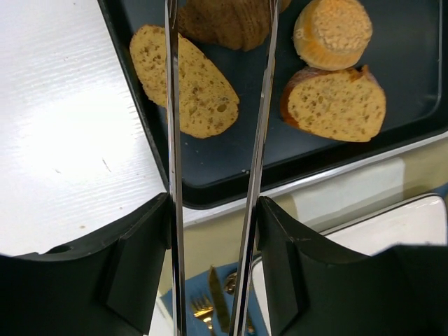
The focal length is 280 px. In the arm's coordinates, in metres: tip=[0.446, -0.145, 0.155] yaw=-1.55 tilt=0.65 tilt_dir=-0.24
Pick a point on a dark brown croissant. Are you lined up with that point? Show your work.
Dark brown croissant: pixel (224, 25)
Going straight down, the gripper lands at: (192, 153)
Error right in the image: about 0.023 m
Error up in the image: about 0.111 m
Image right, in the arm's axes = (cos(yaw), sin(yaw)) = (cos(-1.55), sin(-1.55)) = (0.021, -1.000)
Image up, in the arm's axes = (-sin(yaw), cos(yaw)) = (1.000, 0.021)
Move = error right * image right + error up * image up = 0.023 * (0.021, -1.000) + 0.111 * (1.000, 0.021) = (0.111, -0.021) m
Goal = tip + move = (0.446, -0.145) + (0.111, -0.021) = (0.557, -0.166) m
Distance to move = sqrt(0.111^2 + (-0.021)^2) = 0.113 m
Lined up (within 0.02 m)? 0.113 >= 0.02, so no
